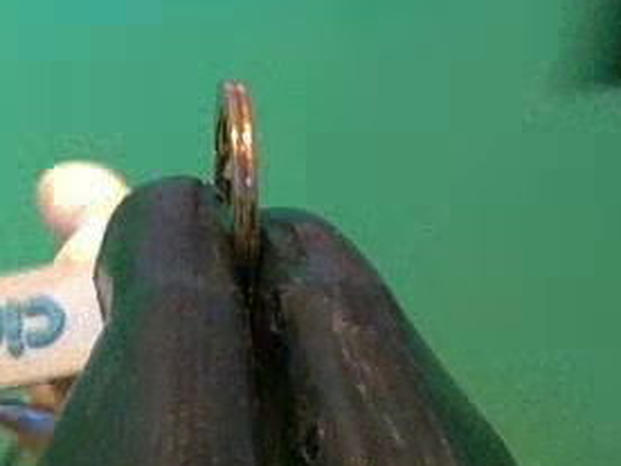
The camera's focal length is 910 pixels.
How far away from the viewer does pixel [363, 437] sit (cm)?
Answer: 6.4
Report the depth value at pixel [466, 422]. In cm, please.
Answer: 6.8
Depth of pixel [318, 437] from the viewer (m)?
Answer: 0.064
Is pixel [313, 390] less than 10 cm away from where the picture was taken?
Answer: yep
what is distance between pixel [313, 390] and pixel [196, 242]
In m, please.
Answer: 0.020
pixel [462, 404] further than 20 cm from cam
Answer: nope
